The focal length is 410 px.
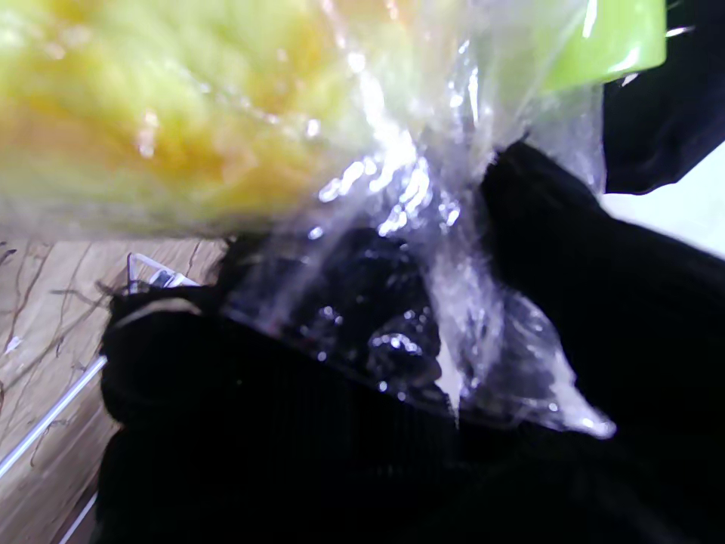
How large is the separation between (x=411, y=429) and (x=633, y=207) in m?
0.69

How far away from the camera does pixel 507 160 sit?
90mm

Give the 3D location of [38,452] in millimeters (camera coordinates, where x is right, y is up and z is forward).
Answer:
(-205, -114, 260)

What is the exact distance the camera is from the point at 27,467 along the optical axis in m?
0.26

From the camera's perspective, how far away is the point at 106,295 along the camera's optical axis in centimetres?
23.9

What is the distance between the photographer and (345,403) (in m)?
0.07

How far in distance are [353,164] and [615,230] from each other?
0.05 m

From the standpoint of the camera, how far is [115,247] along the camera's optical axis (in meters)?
0.22

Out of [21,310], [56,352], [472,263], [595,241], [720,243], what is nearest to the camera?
[595,241]

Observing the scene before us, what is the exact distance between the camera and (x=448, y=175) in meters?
0.09

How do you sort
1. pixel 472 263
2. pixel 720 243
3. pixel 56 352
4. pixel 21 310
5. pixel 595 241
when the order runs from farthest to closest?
1. pixel 720 243
2. pixel 56 352
3. pixel 21 310
4. pixel 472 263
5. pixel 595 241

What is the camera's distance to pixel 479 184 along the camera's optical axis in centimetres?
9.3

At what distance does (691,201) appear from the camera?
2.081ft

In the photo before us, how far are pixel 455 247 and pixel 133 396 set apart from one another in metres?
0.07

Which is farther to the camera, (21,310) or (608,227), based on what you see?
(21,310)

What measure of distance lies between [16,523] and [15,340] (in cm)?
20.1

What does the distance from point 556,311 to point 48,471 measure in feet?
1.19

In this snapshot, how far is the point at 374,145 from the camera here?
0.09 metres

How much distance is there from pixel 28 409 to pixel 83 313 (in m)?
0.06

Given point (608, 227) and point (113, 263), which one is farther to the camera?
point (113, 263)

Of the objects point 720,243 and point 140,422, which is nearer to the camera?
point 140,422

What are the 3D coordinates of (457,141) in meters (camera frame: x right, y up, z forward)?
(0.021, 0.029, 0.092)

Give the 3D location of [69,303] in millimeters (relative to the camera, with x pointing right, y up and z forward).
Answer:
(-148, -16, 209)
